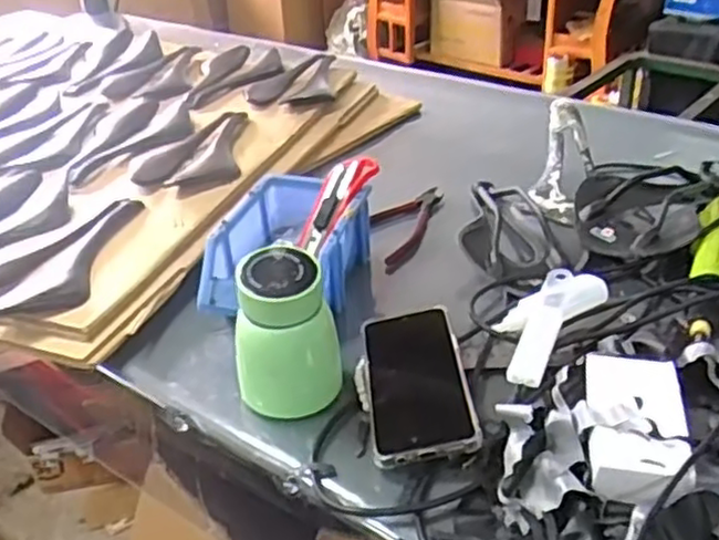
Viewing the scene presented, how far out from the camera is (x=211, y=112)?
1070mm

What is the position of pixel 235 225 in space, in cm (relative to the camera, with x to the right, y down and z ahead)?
(-12.1, -4.4, 74.9)

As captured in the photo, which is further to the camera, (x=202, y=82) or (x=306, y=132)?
(x=202, y=82)

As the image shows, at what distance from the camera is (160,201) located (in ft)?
2.80

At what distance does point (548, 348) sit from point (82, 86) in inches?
35.92

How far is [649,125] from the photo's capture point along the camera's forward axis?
3.317 feet

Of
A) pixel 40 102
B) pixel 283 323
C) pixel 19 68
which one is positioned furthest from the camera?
pixel 19 68

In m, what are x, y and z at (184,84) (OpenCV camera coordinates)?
(-0.274, -0.290, 1.201)

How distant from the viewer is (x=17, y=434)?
4.576 feet

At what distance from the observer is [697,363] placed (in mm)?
612

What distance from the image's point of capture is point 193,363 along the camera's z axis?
2.223 ft

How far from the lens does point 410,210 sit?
0.90m

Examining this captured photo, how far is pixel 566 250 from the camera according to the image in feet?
2.54

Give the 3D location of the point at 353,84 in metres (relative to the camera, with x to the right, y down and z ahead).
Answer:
(-0.009, -0.285, 1.181)

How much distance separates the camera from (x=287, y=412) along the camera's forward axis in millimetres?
622

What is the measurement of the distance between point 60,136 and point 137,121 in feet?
0.35

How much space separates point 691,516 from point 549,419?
0.380ft

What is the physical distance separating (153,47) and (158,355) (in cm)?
86.4

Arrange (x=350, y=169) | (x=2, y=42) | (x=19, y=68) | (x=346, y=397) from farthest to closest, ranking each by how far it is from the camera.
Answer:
(x=2, y=42) → (x=19, y=68) → (x=350, y=169) → (x=346, y=397)

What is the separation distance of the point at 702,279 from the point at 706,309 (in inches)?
1.33

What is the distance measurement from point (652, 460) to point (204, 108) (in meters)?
0.80

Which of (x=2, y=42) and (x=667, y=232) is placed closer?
(x=667, y=232)

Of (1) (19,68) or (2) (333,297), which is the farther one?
(1) (19,68)
